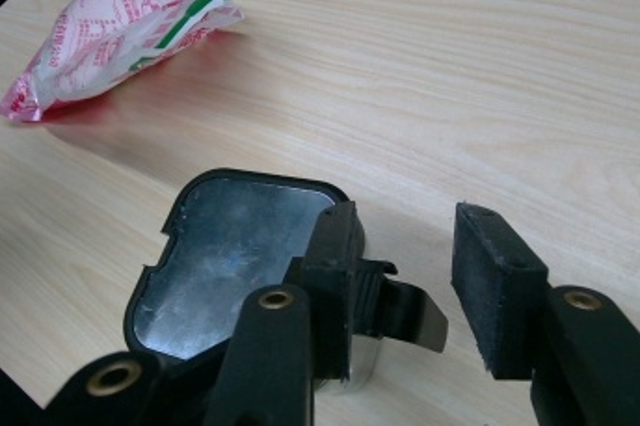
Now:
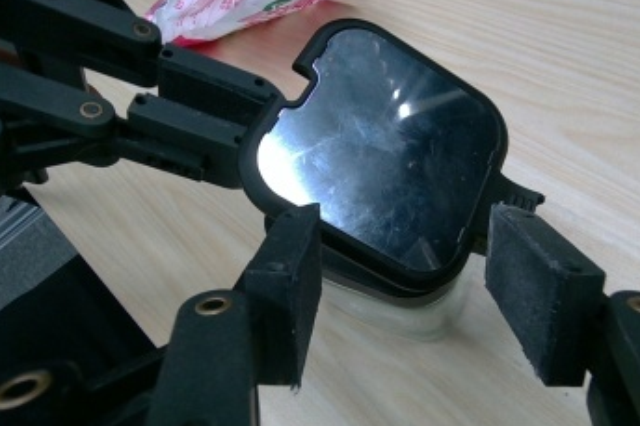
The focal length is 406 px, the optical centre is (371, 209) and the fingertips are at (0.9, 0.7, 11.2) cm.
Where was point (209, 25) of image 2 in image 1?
[85, 85]
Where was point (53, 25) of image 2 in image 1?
out of view
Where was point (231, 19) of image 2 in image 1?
[105, 79]
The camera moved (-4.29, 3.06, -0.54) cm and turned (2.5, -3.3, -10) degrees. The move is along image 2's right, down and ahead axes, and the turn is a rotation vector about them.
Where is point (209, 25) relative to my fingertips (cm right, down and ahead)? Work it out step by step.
In image 1: (85, 85)
Lens distortion: small
Without the rotation = (85, 85) rotated by (-2.5, 3.3, 10) degrees = (145, 65)
Disparity in x = 145 - 209 = -64 px
Pixels from centre = 145 - 371 = -226 px
Depth = (focal length * move right - pixels from centre * move ahead) / disparity = (406 * (-4.29) - (-226) * (-0.54)) / (-64) = (-1741.74 - 122.04) / (-64) = -1863.78 / (-64) = 29.1 cm
Right of the camera ~ -11.7 cm
Down from the camera ~ -13.4 cm
From the fingertips = (right, down, depth) - fingertips = (-11.7, -13.4, 29.1) - (0.9, 0.7, 11.2) = (-12.6, -14.1, 17.9) cm
Between the fingers? no
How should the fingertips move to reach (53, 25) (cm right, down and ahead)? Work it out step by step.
In image 1: out of view, so can't triangulate
Estimated depth ~ 12.0 cm
Right of the camera = (x - centre x) * depth / focal length = (53 - 371) * 12.0 / 406 = -9.4 cm
Down from the camera = (y - centre y) * depth / focal length = (25 - 209) * 12.0 / 406 = -5.4 cm
From the fingertips = (right, down, depth) - fingertips = (-9.4, -5.4, 12.0) - (0.9, 0.7, 11.2) = (-10.3, -6.1, 0.8) cm
Between the fingers? no
